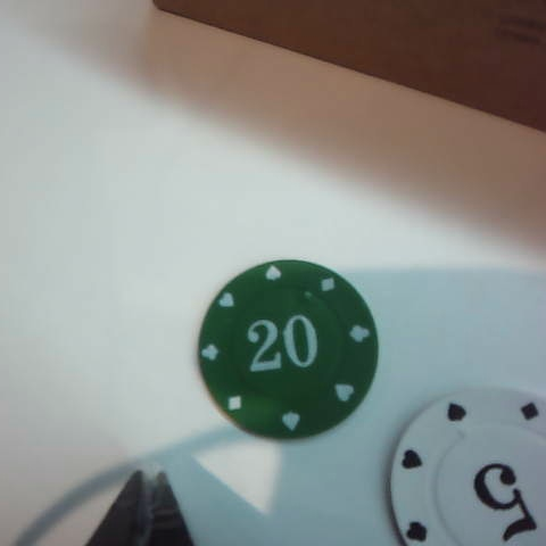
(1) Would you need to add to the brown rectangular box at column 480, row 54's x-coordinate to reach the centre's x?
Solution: no
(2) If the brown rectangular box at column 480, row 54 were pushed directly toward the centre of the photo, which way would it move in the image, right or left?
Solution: left
